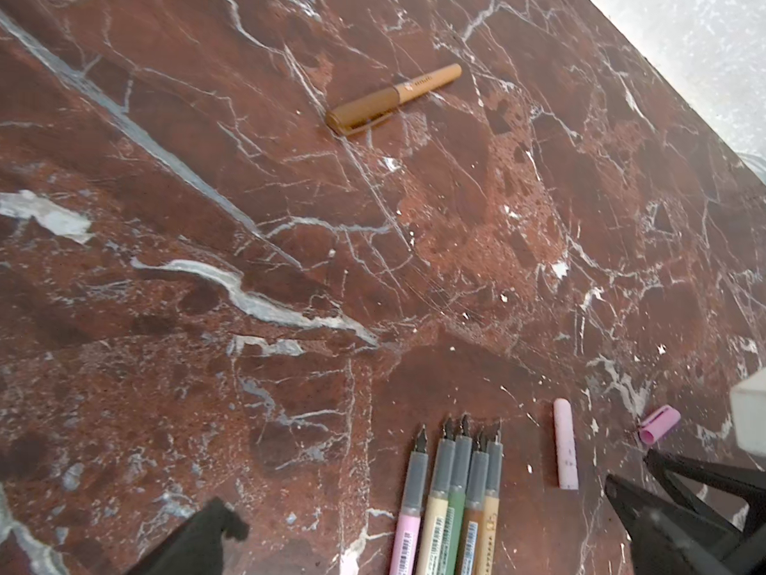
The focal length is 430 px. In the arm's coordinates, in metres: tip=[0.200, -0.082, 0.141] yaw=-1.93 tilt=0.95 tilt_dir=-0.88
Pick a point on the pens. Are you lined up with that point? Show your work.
Pens: pixel (449, 547)
Going straight down, the gripper lands at: (253, 488)
Gap right in the picture ≈ 0.105 m
Gap up in the picture ≈ -0.033 m
Picture right, in the arm's axes = (cos(yaw), sin(yaw)) = (cos(-1.93), sin(-1.93)) = (-0.352, -0.936)
Picture up, in the arm's axes = (-sin(yaw), cos(yaw)) = (0.936, -0.352)
Move = gap right × picture right + gap up × picture up = 0.105 × (-0.352, -0.936) + (-0.033) × (0.936, -0.352) = (-0.068, -0.087) m
Target = tip + move = (0.200, -0.082) + (-0.068, -0.087) = (0.132, -0.169) m
Length of the move = √((-0.068)² + (-0.087)²) = 0.110 m
Lined up (within 0.02 m)? 0.110 ≥ 0.02, so no
